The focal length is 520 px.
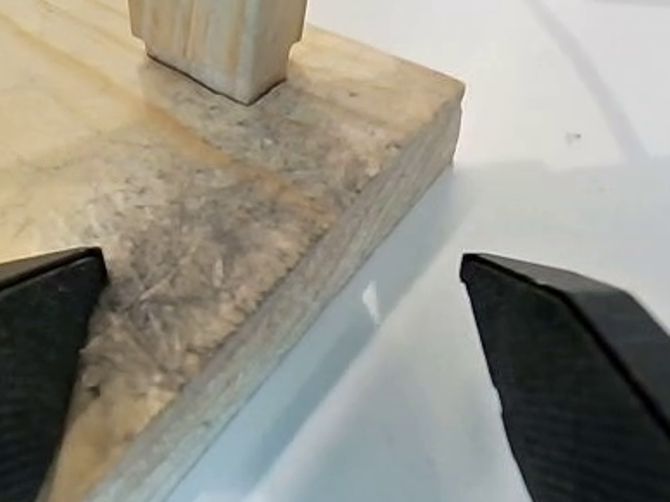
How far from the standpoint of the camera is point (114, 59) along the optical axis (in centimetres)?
14.1

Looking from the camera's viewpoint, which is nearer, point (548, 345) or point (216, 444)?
point (548, 345)

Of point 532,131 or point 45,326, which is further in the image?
point 532,131

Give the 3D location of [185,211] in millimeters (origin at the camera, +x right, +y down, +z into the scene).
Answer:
(-32, -9, 109)

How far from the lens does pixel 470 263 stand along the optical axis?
0.305ft

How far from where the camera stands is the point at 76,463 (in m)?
0.078

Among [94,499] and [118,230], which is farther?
[118,230]

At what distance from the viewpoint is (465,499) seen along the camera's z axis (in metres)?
0.102

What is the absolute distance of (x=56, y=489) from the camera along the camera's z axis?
7.7 cm

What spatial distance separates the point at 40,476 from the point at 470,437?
0.077 metres

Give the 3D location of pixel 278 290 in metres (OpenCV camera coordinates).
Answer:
(-0.011, 0.008, 0.100)

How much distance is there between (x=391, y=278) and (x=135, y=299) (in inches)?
2.36

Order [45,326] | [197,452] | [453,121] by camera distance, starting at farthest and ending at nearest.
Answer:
[453,121]
[197,452]
[45,326]

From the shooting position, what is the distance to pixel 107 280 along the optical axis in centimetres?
9.9

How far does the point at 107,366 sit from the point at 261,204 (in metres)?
0.044

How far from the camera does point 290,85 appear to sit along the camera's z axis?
13.3 cm

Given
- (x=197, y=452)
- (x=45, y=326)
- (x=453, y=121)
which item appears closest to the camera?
(x=45, y=326)

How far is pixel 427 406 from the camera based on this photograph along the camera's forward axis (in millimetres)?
111

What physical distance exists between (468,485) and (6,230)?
107 millimetres

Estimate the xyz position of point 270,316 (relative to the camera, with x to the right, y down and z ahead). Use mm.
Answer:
(-13, 13, 102)

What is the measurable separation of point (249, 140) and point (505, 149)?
7.4 cm

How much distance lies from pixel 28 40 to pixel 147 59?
0.043 m

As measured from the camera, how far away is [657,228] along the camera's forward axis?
5.38 inches
